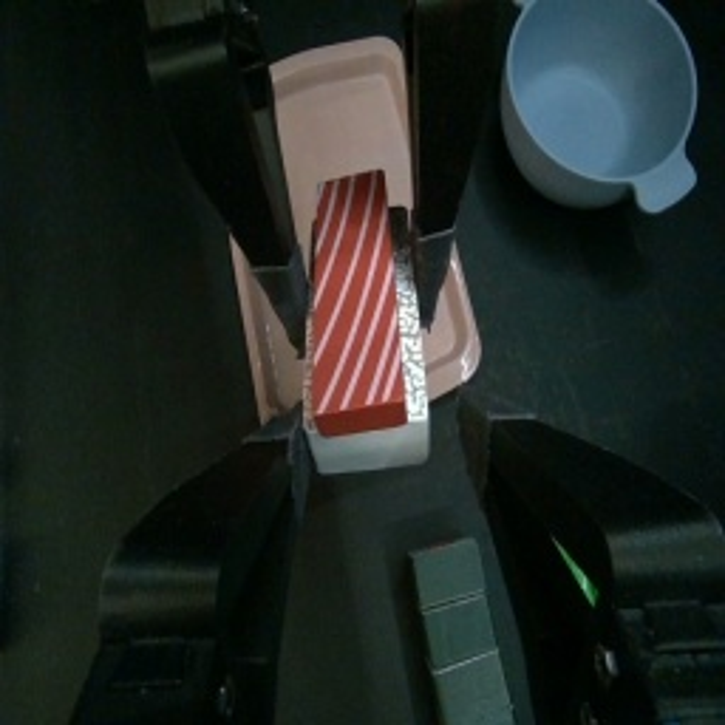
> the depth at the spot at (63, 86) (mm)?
~384 millimeters
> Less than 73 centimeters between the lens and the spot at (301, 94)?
yes
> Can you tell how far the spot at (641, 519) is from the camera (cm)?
~7.4 centimeters
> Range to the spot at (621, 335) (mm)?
~314 millimeters
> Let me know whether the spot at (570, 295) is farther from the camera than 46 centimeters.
no
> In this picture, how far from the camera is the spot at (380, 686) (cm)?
~26.5 centimeters
